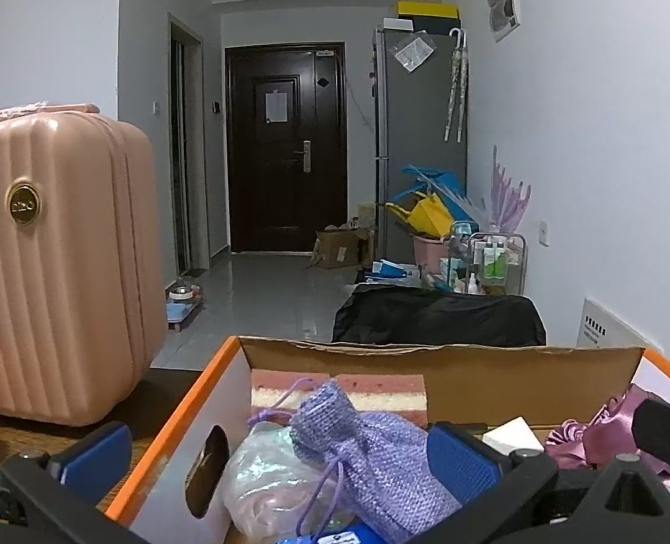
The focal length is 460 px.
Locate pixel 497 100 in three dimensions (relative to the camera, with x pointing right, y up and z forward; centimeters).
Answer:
(81.8, 85.4, 210.0)

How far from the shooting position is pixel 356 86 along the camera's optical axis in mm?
4324

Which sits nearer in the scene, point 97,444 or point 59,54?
point 97,444

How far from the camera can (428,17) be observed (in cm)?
264.3

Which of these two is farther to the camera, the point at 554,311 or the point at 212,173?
the point at 212,173

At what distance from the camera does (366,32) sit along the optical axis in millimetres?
4165

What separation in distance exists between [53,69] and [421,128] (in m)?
2.239

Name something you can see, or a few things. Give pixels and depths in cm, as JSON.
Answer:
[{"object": "orange-edged box", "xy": [199, 416], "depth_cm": 22.9}, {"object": "pink case", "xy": [4, 282], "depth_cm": 26.0}, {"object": "lilac knitted pouch", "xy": [371, 456], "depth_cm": 18.0}]

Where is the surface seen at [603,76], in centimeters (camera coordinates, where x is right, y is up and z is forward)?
(79.2, 57.8, 110.1)

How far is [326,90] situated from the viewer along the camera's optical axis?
171.14 inches

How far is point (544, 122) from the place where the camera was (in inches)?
62.28

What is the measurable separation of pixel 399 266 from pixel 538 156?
1271mm

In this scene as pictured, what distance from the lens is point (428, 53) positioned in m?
2.610

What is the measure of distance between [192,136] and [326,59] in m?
1.613

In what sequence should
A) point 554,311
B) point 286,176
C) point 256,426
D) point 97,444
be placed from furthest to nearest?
point 286,176, point 554,311, point 256,426, point 97,444

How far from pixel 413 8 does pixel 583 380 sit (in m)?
2.999

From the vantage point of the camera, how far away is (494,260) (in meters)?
1.731

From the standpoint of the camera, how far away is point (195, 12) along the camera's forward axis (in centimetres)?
343.3
